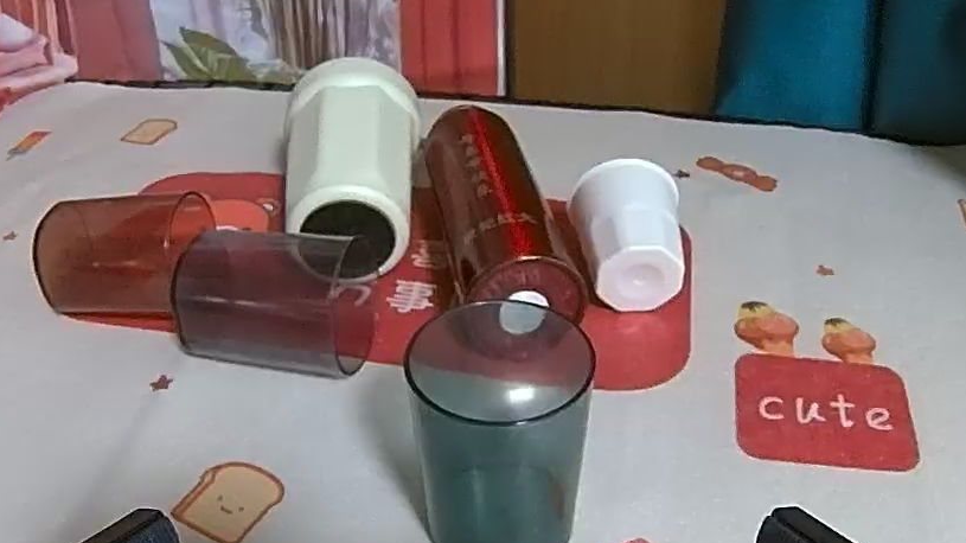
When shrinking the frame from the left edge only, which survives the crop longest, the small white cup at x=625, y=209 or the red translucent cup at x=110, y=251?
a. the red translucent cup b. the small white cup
b
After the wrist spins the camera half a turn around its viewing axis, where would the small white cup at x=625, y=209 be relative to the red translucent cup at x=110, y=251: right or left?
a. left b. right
a
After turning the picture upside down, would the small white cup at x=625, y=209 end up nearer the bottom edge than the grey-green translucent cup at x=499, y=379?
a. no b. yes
b
